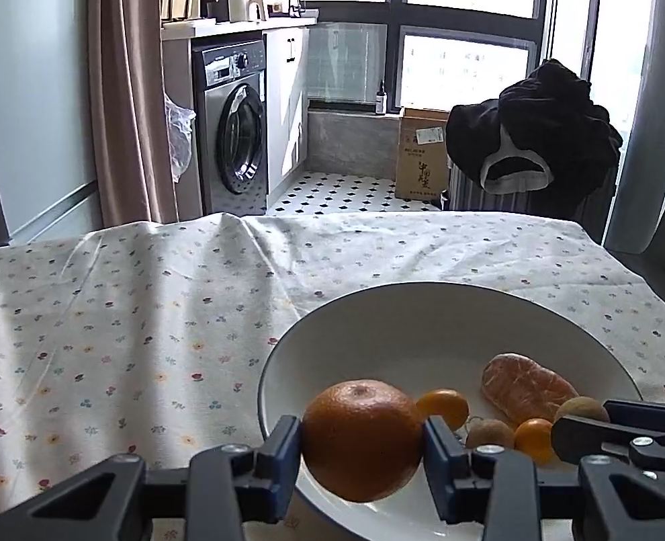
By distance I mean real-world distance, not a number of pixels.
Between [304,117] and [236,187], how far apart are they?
1.04 m

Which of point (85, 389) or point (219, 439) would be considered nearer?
point (219, 439)

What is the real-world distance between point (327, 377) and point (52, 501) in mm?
214

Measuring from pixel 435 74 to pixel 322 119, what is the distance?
707 mm

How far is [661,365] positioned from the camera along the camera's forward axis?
0.31 metres

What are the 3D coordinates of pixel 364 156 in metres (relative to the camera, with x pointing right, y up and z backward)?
(0.177, 0.655, -2.808)

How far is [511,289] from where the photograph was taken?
402 millimetres

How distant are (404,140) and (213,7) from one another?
1.15 metres

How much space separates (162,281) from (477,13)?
2631mm

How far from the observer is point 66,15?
2.914 ft

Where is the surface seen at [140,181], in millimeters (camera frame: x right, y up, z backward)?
(-483, 228, -1182)

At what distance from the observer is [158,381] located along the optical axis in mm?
284

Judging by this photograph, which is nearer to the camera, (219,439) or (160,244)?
(219,439)

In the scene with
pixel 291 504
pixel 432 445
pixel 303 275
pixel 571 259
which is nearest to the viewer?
pixel 432 445

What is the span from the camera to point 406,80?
2736 millimetres

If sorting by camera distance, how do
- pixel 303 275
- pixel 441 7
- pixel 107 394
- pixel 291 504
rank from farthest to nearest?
1. pixel 441 7
2. pixel 303 275
3. pixel 107 394
4. pixel 291 504

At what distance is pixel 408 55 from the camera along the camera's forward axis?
2662 mm

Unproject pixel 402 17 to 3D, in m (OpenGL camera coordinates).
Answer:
(0.369, 1.418, -2.512)

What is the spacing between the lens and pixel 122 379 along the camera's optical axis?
296mm

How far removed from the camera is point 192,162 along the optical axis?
1.59 metres

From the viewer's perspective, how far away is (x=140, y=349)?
0.32 meters

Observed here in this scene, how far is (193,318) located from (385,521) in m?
0.22

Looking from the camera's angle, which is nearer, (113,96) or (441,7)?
(113,96)
